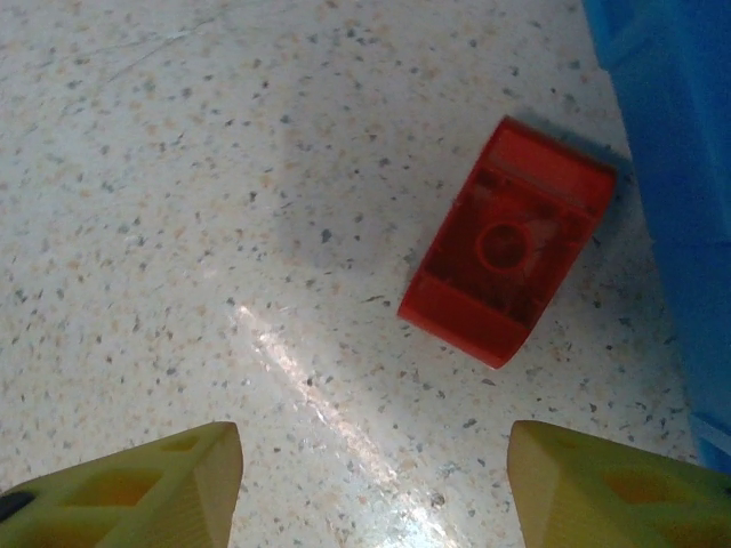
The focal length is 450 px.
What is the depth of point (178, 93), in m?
0.147
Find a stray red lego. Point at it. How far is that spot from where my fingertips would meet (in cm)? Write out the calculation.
Where the fingertips would meet: pixel (373, 444), depth ≈ 9.3 cm
Stray red lego: pixel (531, 202), depth ≈ 10.9 cm
Forward = object depth - fingertip depth = 10.9 - 9.3 = 1.6 cm
Right of the fingertips ≈ 3.9 cm
Down from the fingertips ≈ -5.3 cm
Total distance = sqrt(forward^2 + right^2 + down^2) = sqrt(1.6^2 + 3.9^2 + (-5.3)^2) = 6.8 cm
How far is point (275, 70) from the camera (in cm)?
14.0
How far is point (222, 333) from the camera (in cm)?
15.1
